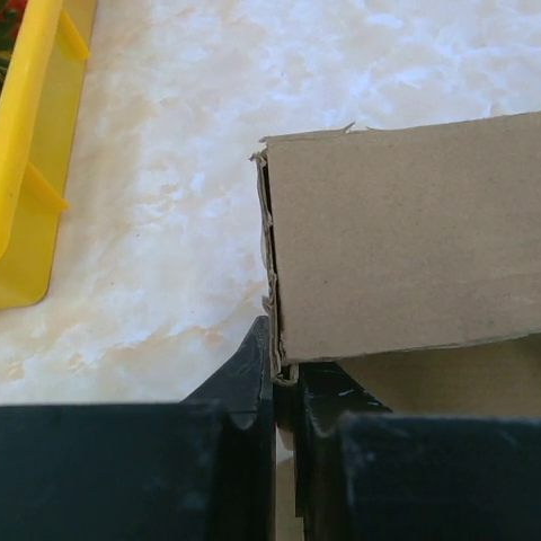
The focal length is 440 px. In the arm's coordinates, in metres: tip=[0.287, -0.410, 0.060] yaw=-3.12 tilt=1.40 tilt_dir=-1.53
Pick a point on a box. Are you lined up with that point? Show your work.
Box: pixel (436, 254)
Where the gripper would land if lowered straight down: (285, 327)
Error right in the picture ~ 0.037 m
Error up in the picture ~ -0.008 m (measured in the arm's xy plane; from this camera angle, the point appears above the landing spot)
Picture right, in the arm's axes = (cos(yaw), sin(yaw)) = (cos(-3.12), sin(-3.12)) = (-1.000, -0.022)
Picture up, in the arm's axes = (-sin(yaw), cos(yaw)) = (0.022, -1.000)
Move = error right * picture right + error up * picture up = 0.037 * (-1.000, -0.022) + (-0.008) * (0.022, -1.000) = (-0.037, 0.007) m
New position = tip + move = (0.287, -0.410) + (-0.037, 0.007) = (0.250, -0.403) m
Length of the move = sqrt((-0.037)**2 + 0.007**2) = 0.038 m
Lined up (within 0.02 m)? 0.038 >= 0.02, so no
